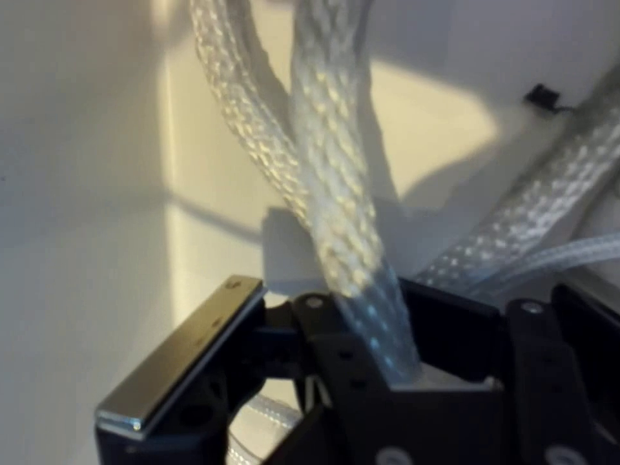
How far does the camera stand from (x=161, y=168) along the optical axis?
173 millimetres

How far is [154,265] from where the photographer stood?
183 mm

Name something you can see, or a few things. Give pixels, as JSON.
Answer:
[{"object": "thinner white cord", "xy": [619, 248]}, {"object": "thick braided pale rope", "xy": [332, 135]}]

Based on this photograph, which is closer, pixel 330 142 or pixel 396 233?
pixel 330 142

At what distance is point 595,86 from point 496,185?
0.035 m

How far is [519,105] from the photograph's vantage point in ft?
0.447

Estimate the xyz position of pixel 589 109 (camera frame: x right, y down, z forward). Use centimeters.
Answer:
(7.4, -3.3, 13.0)

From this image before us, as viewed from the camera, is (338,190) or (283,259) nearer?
(338,190)

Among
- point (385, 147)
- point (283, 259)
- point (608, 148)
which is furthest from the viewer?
point (283, 259)

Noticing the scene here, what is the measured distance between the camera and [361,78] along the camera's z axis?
14.3 cm

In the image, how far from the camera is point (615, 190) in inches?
5.26

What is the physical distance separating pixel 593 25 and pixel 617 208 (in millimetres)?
48

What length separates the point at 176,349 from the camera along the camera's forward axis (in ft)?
0.347

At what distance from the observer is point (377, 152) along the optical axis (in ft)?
0.491

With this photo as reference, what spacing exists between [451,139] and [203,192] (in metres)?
0.088

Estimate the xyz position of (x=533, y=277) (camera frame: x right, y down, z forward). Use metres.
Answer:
(0.065, 0.013, 0.142)

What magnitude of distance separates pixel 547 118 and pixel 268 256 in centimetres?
9.7

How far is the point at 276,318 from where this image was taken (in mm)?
131
